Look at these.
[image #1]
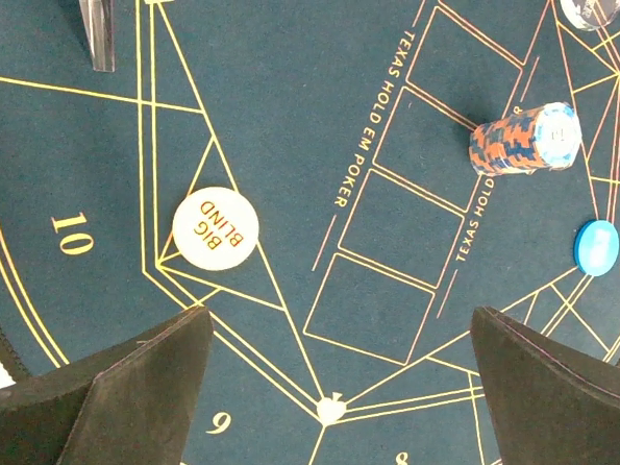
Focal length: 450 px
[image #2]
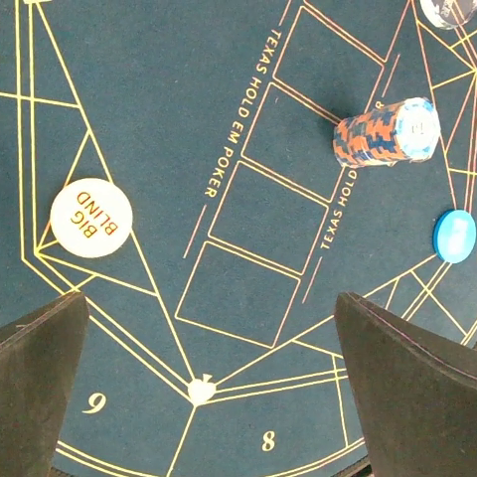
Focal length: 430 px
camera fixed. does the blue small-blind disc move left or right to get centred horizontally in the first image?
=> left
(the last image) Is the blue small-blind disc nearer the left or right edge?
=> right
